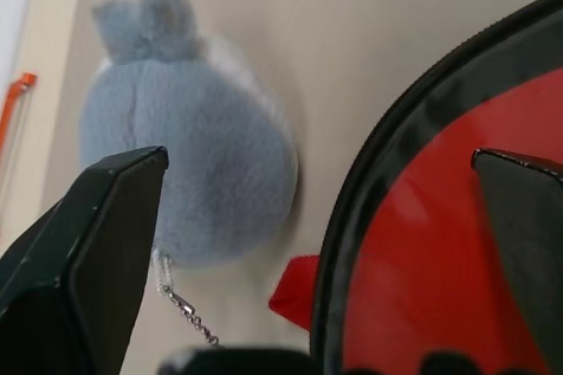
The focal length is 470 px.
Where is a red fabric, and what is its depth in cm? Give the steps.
Pixel: (290, 299)
Edges: (289, 320), (296, 257)
Apparent span = √((296 − 289)² + (320 − 257)²) = 63 px
Actual span ≈ 2.0 cm
Distance = focal length × actual span ÷ apparent span = 470 × 2.0 ÷ 63 = 14.9 cm
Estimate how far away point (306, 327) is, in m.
0.148
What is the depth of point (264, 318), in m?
0.162
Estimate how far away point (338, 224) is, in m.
0.139
